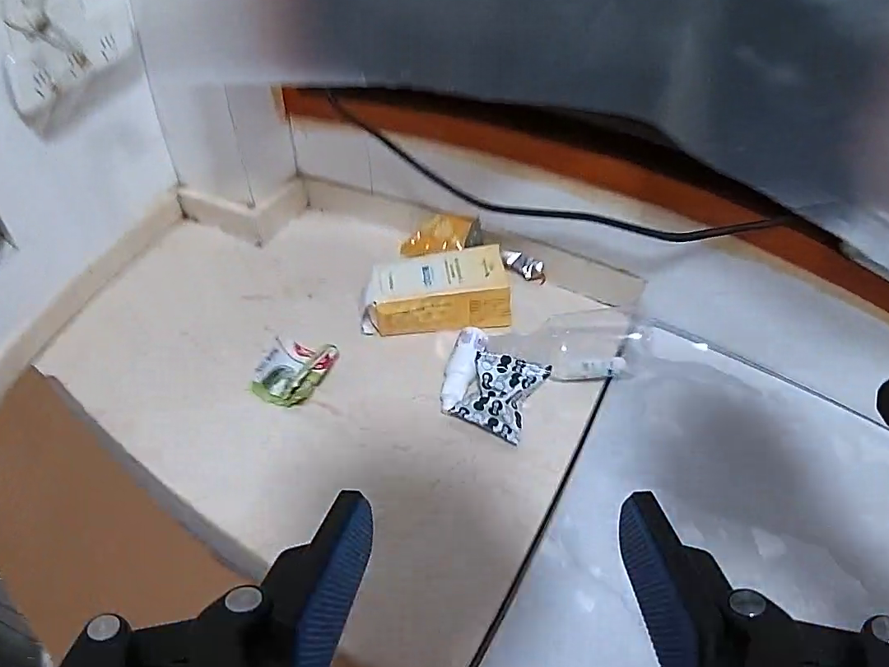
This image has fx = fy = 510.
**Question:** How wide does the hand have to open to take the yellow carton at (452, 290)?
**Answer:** 6.6 centimeters.

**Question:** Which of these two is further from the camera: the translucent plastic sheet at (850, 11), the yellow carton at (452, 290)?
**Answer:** The yellow carton.

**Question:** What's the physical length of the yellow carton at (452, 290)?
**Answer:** 12.0 centimeters.

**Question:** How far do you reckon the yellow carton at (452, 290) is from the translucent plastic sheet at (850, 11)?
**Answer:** 35.9 centimeters.

